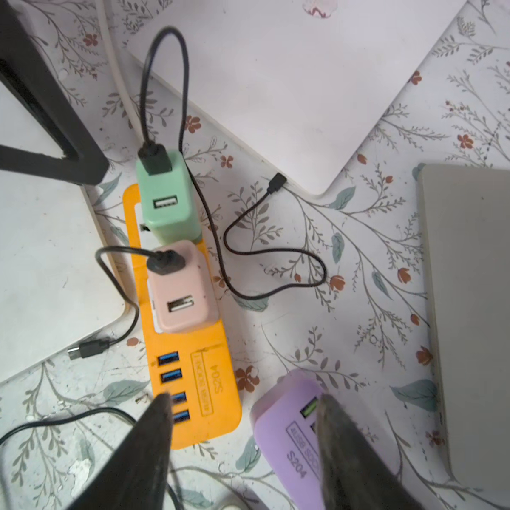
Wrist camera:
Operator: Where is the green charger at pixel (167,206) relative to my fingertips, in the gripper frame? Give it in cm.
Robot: 4.1 centimeters left, 4.0 centimeters up and 7.9 centimeters forward.
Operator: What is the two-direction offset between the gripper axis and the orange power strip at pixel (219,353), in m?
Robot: 0.016 meters left and 0.043 meters down.
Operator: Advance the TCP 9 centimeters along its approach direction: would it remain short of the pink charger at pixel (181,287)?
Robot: No.
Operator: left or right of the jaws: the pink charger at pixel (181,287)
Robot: Left.
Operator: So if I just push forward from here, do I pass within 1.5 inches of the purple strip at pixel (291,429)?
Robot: No.
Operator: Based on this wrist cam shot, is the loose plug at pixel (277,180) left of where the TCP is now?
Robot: No.
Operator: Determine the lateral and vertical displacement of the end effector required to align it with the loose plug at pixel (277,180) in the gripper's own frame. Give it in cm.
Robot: 2.5 centimeters right and 3.2 centimeters up.
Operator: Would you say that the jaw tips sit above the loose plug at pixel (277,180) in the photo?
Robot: No.
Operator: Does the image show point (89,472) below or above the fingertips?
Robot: Below.
